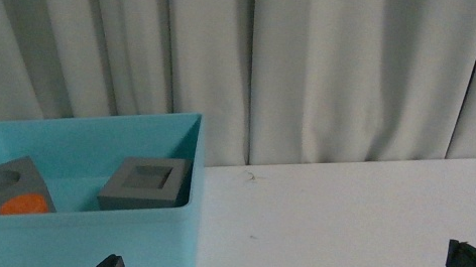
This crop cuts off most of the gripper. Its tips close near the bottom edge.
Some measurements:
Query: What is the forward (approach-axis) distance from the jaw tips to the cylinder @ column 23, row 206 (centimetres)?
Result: Around 28.4 cm to go.
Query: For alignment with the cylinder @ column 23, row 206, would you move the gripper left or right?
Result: I'd say left.
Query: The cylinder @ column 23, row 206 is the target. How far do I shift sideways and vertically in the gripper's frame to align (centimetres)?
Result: Shift 24.5 cm left and 18.7 cm down.
